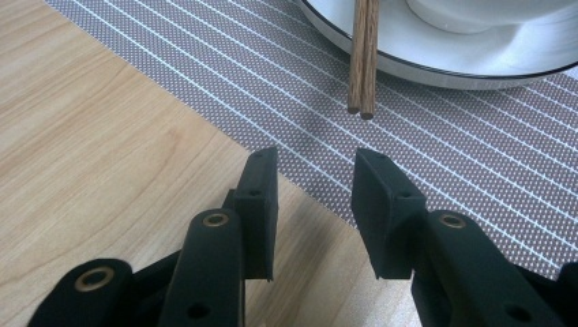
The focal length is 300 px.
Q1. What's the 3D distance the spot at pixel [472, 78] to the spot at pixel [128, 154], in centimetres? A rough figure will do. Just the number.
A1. 16

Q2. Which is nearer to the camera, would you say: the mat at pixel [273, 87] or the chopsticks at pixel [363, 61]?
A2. chopsticks

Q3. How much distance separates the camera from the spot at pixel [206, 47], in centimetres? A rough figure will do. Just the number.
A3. 17

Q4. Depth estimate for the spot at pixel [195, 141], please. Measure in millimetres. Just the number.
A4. 142

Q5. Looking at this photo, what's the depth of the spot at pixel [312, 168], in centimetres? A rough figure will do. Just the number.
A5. 14

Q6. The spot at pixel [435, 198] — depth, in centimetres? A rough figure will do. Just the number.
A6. 13

